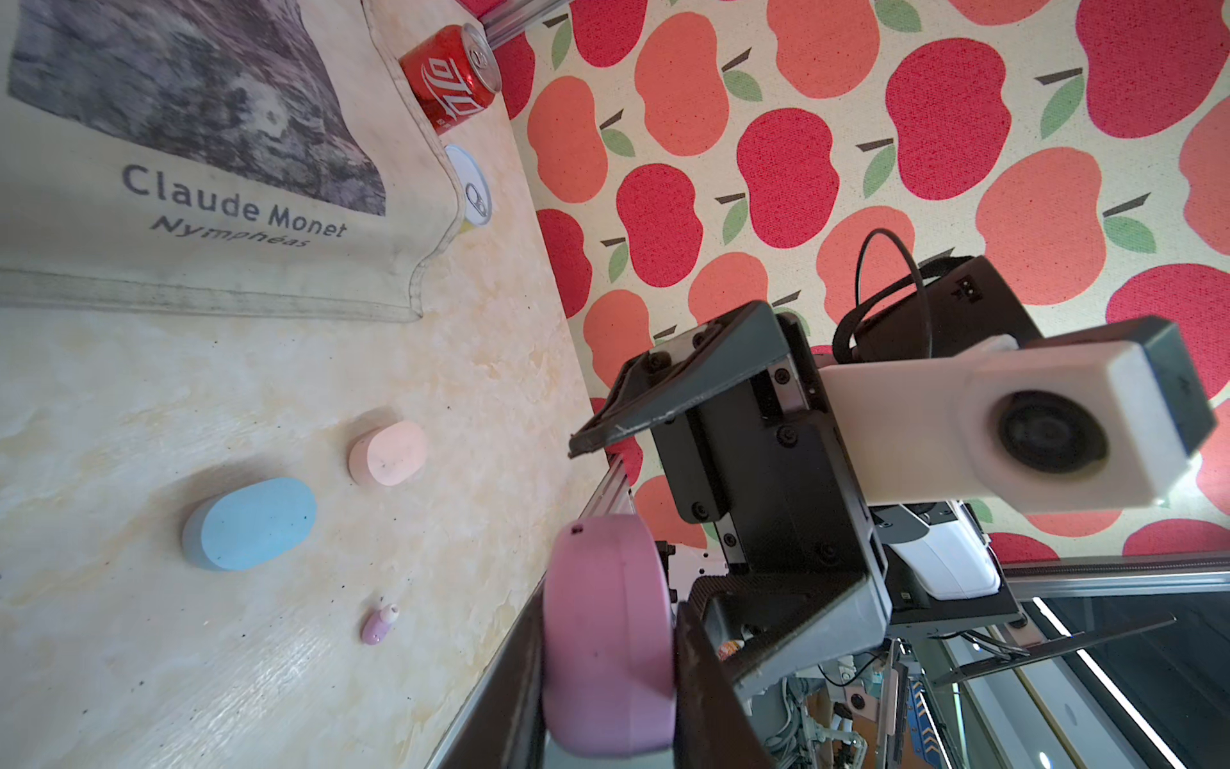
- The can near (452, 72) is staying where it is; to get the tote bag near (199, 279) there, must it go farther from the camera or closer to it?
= farther
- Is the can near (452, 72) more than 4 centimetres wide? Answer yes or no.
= yes
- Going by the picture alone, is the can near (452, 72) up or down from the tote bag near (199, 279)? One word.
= up
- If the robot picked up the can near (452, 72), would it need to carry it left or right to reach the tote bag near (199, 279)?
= left
